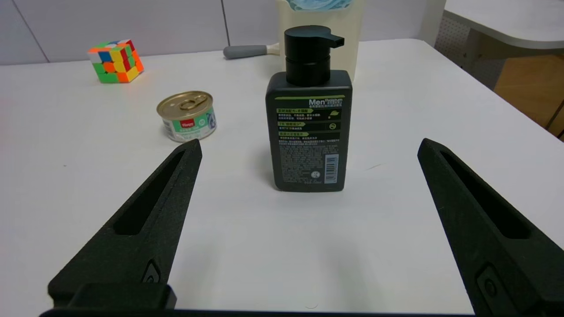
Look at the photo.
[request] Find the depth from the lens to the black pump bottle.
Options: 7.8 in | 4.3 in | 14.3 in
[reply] 7.8 in
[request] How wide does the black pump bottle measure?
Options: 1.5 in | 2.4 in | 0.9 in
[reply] 2.4 in
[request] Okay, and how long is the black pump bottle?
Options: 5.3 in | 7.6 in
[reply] 5.3 in
